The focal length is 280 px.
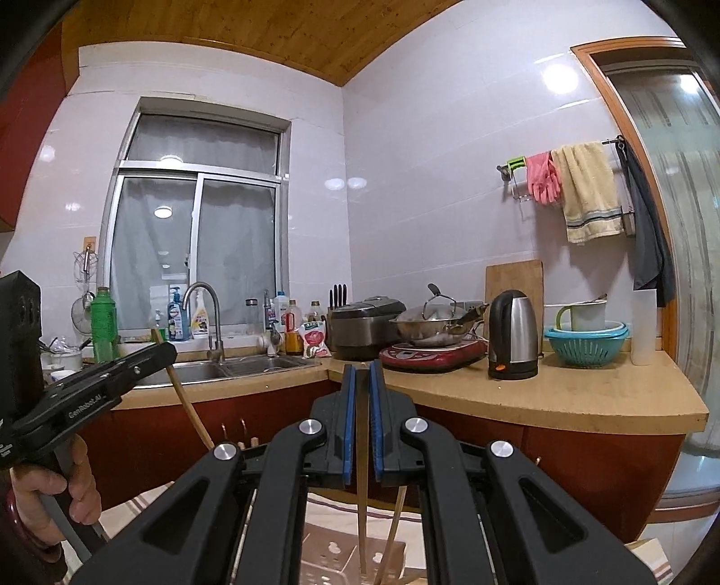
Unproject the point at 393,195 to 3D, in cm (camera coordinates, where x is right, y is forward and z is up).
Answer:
(18.1, 150.5, 62.3)

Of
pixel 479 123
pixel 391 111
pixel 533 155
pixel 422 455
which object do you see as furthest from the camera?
pixel 391 111

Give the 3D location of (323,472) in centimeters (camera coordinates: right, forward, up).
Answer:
(-1.1, 6.5, -4.7)

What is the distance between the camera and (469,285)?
1162 millimetres

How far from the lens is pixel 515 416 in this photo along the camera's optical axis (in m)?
0.457

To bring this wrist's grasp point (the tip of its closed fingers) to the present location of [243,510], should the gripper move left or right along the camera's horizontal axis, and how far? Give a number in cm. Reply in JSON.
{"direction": "left", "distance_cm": 3.5}

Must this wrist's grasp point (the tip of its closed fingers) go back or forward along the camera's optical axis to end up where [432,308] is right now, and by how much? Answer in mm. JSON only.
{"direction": "forward", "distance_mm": 735}

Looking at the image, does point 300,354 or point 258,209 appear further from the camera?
point 258,209

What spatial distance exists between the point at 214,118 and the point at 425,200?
1498 millimetres

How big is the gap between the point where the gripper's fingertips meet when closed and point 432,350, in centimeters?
78.1

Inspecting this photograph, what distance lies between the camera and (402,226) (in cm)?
146.5

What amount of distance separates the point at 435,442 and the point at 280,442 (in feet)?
0.149

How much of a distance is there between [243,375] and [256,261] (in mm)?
911

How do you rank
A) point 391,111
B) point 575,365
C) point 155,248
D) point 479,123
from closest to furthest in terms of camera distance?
1. point 575,365
2. point 479,123
3. point 155,248
4. point 391,111

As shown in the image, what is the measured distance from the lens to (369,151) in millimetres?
1648

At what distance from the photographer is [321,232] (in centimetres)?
170.7

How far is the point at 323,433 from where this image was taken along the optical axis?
7.7cm

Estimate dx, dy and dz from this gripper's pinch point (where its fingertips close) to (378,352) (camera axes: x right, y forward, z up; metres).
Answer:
(0.062, 0.950, -0.157)

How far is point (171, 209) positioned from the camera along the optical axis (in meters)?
1.289

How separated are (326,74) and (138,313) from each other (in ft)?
7.387

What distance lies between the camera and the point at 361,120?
1.712 m

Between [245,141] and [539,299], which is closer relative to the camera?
[539,299]

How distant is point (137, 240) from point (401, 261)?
1.547 m

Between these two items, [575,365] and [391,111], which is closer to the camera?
[575,365]

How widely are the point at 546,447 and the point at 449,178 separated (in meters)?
1.205

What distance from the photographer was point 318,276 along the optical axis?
65.77 inches

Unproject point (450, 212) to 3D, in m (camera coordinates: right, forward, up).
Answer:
(0.421, 1.217, 0.432)
